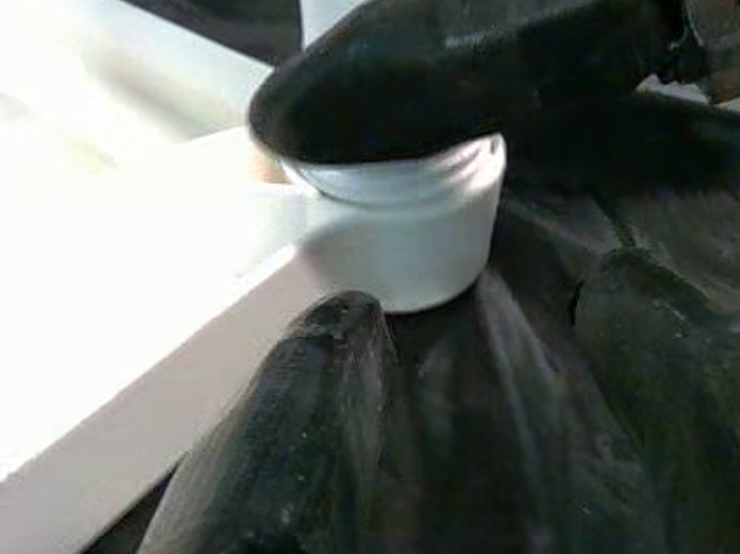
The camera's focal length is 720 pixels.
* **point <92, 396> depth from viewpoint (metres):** 0.106
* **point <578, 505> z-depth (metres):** 0.120
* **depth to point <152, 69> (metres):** 0.200
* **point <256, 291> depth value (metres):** 0.128
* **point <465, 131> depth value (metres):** 0.109
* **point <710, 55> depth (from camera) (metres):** 0.097
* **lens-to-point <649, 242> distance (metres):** 0.162
